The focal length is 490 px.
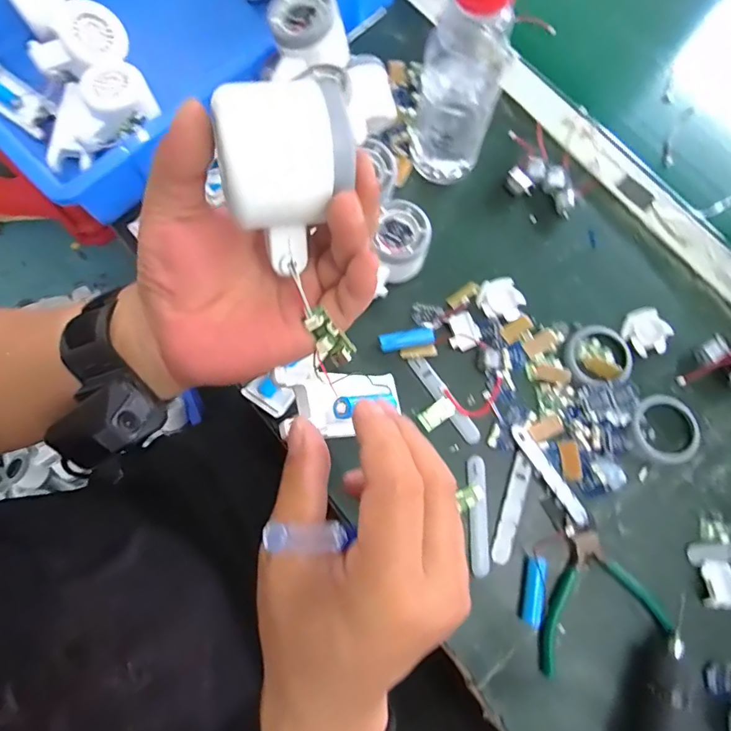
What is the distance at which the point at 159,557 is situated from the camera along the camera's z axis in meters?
0.396

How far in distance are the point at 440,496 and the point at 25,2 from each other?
2.056 ft

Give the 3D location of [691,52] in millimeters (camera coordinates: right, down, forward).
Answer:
(458, -440, 685)

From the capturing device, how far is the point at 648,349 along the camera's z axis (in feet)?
1.475

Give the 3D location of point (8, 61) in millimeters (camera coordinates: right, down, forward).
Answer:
(-376, -320, 513)

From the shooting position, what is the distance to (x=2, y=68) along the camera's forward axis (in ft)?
1.649

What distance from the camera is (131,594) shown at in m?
0.341

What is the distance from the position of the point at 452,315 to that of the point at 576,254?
145mm

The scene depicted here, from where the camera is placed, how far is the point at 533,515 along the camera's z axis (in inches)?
16.43

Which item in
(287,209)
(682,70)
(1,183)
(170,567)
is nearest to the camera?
(287,209)

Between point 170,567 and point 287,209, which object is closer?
point 287,209

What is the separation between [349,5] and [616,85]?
46.2cm

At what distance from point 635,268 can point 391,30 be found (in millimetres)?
377

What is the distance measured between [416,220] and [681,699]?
0.420 meters

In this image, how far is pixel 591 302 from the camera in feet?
1.549

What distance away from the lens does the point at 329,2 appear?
0.402 m

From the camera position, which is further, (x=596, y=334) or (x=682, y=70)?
(x=682, y=70)

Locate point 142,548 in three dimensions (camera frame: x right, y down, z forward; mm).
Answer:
(-178, 146, 388)

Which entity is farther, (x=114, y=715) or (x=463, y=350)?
(x=463, y=350)

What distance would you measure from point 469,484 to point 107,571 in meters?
0.283

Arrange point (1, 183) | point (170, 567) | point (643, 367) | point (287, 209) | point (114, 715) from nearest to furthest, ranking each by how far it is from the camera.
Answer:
point (287, 209)
point (114, 715)
point (170, 567)
point (643, 367)
point (1, 183)

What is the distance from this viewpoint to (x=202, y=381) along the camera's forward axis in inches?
9.94

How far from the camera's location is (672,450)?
1.388 ft
